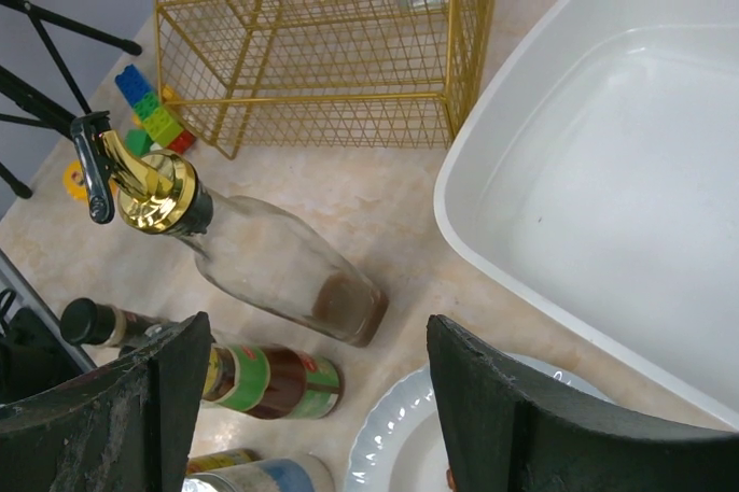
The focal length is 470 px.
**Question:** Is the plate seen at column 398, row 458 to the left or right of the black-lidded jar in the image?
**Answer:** right

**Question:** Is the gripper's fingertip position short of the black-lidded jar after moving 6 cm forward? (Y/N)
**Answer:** Y

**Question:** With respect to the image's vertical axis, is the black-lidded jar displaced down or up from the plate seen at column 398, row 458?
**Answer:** up

